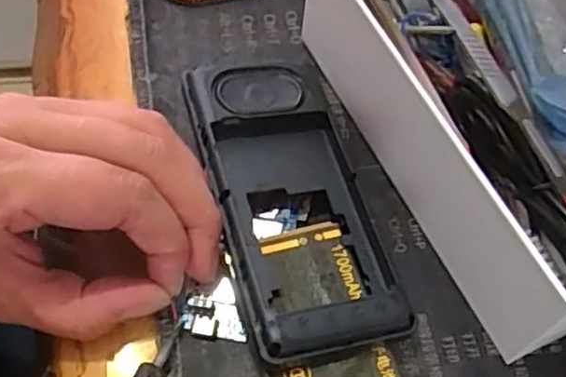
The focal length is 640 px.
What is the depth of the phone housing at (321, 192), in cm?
23.5
